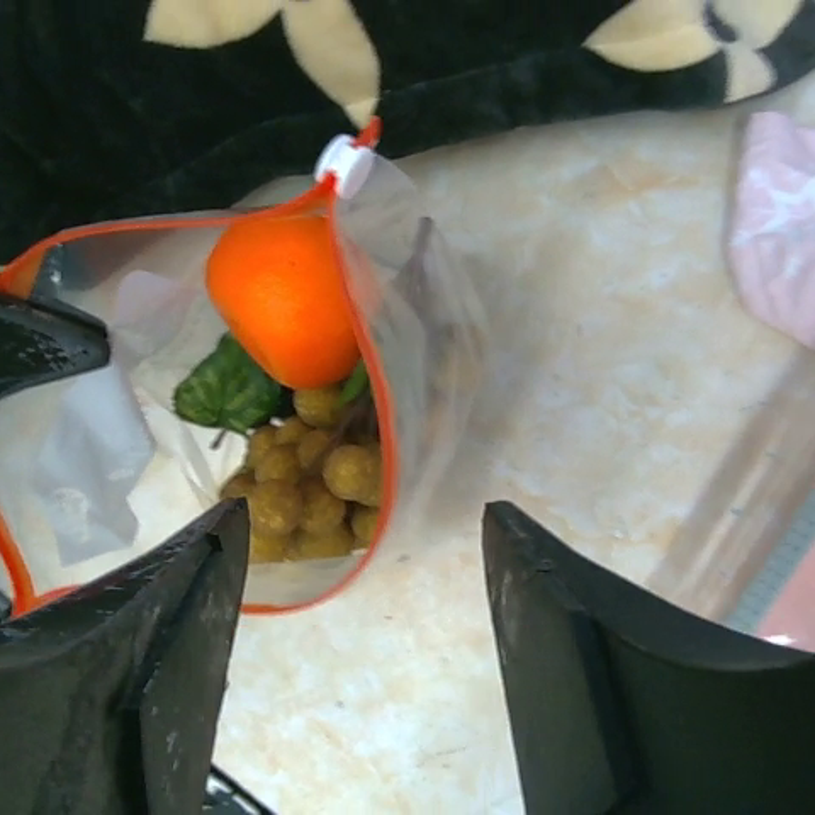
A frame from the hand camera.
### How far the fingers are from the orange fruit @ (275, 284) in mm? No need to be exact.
117 mm

